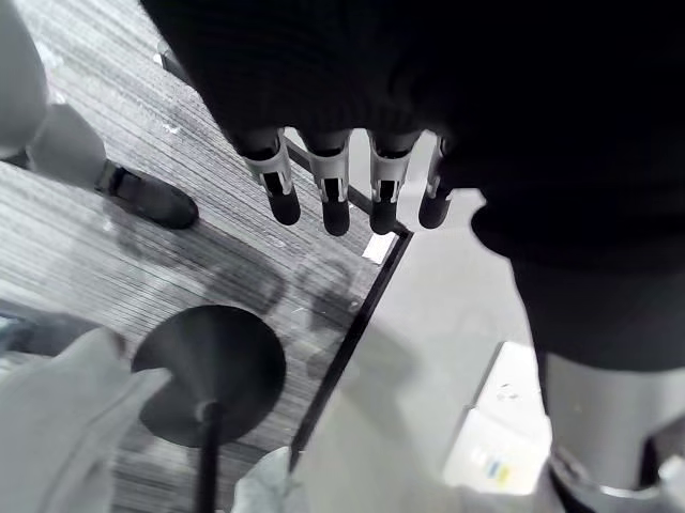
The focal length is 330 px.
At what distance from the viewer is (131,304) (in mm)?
540

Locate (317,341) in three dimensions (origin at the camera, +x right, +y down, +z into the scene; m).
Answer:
(-0.066, 0.133, 0.675)

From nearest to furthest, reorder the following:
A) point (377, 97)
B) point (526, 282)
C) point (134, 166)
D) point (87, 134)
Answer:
point (377, 97), point (526, 282), point (87, 134), point (134, 166)

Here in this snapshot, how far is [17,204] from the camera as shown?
1.552 ft

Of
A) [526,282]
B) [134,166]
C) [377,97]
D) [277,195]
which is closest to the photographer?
[377,97]

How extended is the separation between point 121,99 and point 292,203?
20.01 inches

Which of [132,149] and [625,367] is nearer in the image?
[625,367]

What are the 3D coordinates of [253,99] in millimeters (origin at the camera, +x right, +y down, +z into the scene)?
(-21, -39, 74)

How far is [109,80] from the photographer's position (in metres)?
0.49

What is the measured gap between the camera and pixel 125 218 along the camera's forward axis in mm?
522

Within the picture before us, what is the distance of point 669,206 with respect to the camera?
0.07 metres

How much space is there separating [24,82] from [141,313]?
0.39m

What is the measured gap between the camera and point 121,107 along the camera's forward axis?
50.0cm

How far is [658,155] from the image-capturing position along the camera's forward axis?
0.06 metres

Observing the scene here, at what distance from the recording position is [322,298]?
2.180 feet

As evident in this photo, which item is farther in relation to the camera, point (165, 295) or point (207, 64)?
point (165, 295)

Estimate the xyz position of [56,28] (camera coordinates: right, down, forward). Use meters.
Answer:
(-0.412, -0.348, 0.461)

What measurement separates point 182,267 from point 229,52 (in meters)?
0.56

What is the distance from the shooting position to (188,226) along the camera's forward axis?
1.805 ft

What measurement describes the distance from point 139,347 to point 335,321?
341mm

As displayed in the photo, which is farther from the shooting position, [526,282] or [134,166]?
[134,166]

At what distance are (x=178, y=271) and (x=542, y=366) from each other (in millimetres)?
559

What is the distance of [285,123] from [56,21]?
63.5 cm
